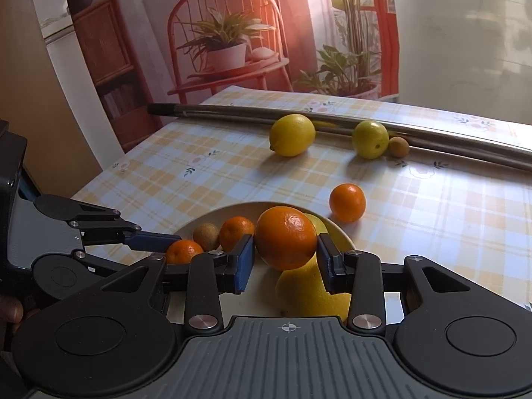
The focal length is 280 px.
To fit around the orange near x=284, y=237, the fingers should spread 3.1 cm.
Measured across, the lemon near x=293, y=131 comes to 5.9 cm.
The distance from the beige bowl near x=257, y=300 to the yellow fruit near x=301, y=295 is 6.7 cm.
Checking the lemon near x=293, y=131 against the yellow fruit near x=301, y=295, the farther from the camera turns out to be the lemon.
In camera coordinates, the orange near x=284, y=237 has a depth of 13.3 cm.
